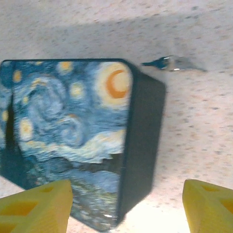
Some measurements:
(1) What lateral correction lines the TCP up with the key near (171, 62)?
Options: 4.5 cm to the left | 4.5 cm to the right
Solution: 4.5 cm to the right
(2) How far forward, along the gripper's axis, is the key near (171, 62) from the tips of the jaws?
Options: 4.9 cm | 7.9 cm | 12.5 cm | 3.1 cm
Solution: 12.5 cm
